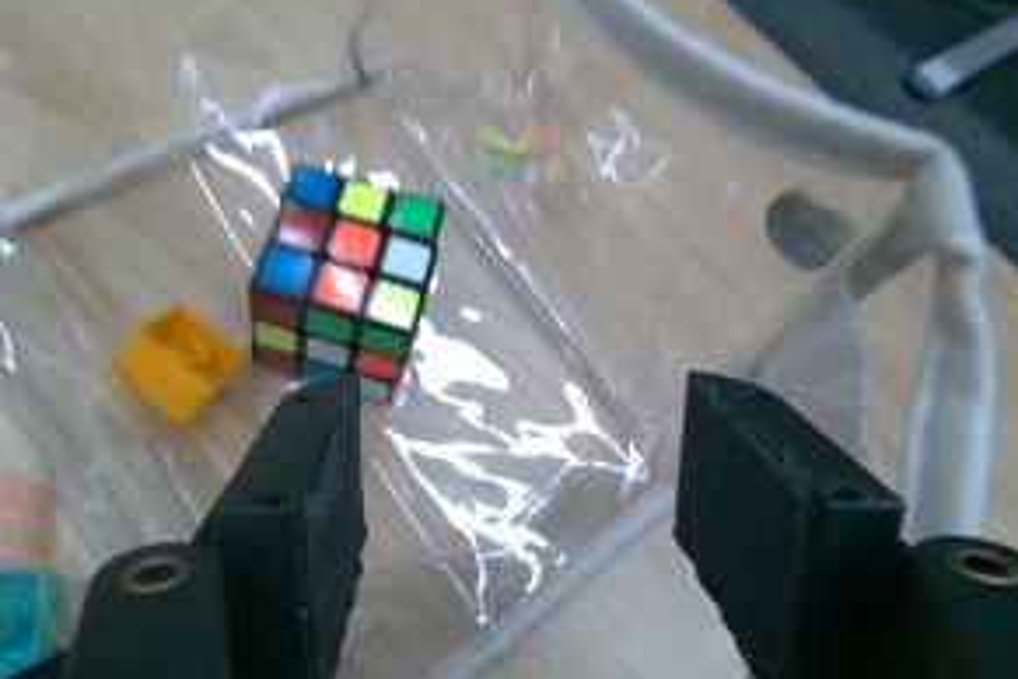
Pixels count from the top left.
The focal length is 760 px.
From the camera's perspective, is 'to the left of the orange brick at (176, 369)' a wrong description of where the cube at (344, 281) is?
Yes.
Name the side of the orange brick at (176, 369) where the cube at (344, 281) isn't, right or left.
Left.
